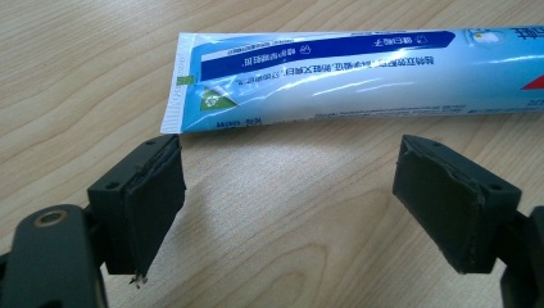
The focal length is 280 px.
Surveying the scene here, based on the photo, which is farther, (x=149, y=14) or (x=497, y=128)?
(x=149, y=14)

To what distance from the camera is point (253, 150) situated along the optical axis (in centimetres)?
12.6

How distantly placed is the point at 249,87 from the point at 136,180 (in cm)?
6.4

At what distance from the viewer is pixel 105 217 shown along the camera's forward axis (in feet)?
0.220

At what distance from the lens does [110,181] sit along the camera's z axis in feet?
0.225

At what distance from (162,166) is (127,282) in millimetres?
52

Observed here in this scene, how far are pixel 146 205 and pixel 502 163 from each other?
0.496ft

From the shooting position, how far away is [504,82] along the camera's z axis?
0.370 feet

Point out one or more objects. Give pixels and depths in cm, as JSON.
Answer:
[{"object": "toothpaste tube", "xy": [358, 77], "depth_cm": 11.3}]

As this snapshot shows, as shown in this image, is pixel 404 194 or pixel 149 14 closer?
pixel 404 194

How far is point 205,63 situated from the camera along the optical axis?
0.133 m

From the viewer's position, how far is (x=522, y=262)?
6.1 centimetres

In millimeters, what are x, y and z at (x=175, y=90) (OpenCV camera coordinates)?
(-45, -30, 130)

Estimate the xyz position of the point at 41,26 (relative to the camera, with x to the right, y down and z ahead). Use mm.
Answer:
(-126, -70, 151)

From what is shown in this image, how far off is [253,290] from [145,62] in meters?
0.121

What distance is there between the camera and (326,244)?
111 mm

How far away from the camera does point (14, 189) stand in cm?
11.4

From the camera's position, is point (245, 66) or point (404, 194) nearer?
point (404, 194)
